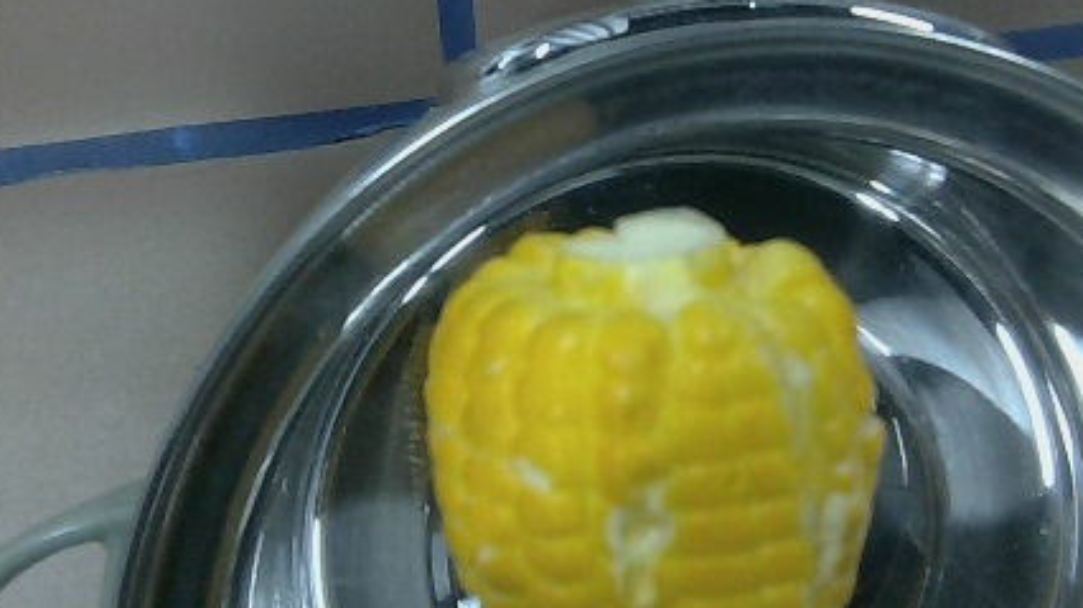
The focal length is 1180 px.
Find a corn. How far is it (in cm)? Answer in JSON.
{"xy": [657, 438], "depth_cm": 12.4}
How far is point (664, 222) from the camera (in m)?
0.146
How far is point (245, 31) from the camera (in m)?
0.317
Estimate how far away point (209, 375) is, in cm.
18.7
